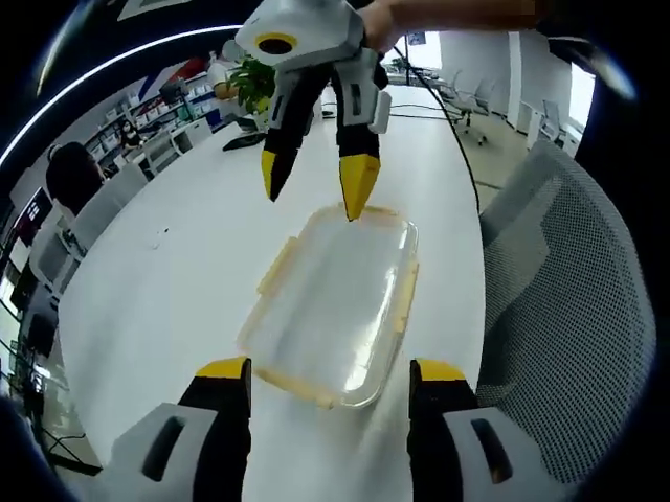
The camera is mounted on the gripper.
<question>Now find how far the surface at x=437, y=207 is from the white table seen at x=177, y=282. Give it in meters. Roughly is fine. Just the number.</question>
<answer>0.43</answer>
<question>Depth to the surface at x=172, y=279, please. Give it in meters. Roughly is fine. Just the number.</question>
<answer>0.30</answer>
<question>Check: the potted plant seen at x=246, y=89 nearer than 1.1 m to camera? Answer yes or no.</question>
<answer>yes</answer>
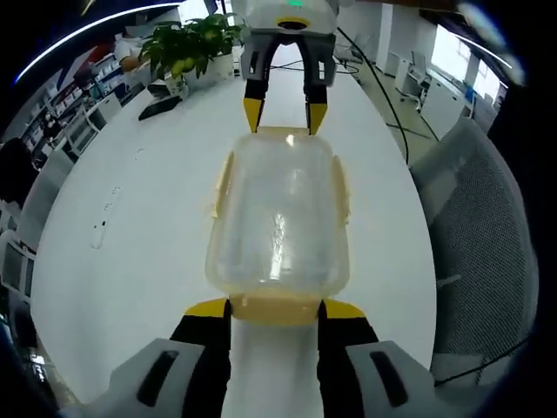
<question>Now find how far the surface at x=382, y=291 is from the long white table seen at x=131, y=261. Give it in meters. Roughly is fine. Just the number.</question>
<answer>0.35</answer>
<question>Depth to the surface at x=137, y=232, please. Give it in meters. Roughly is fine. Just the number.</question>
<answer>0.24</answer>
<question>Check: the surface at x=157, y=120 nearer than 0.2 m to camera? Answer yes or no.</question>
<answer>no</answer>
